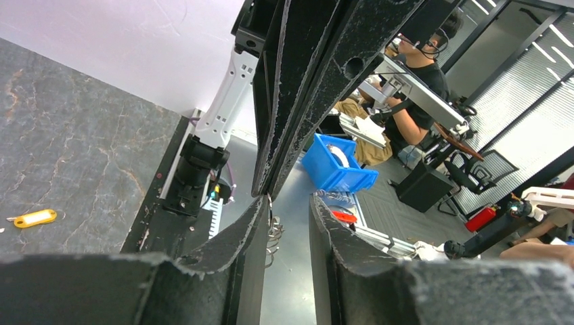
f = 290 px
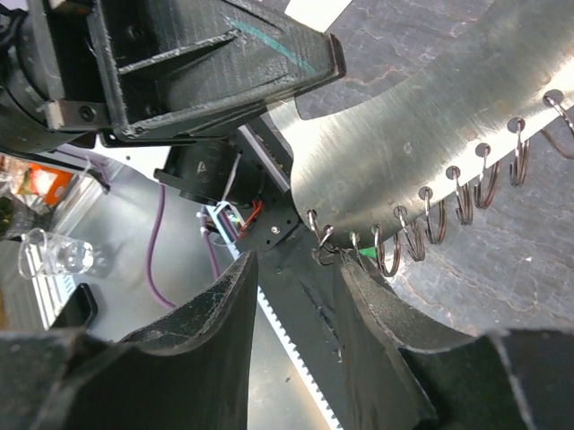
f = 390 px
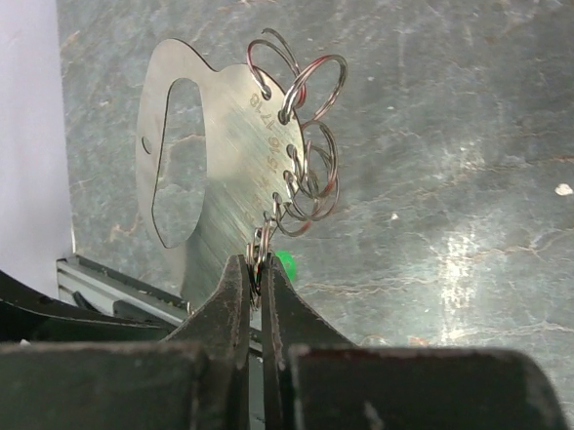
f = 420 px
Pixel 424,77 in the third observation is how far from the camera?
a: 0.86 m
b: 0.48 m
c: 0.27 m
c
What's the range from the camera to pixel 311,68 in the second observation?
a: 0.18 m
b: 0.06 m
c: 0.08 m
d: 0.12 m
d
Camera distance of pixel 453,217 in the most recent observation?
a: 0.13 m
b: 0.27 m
b
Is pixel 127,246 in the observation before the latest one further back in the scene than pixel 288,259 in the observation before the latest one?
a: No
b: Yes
b
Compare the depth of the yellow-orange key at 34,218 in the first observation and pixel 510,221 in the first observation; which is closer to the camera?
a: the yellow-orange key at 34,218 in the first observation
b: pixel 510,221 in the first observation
a
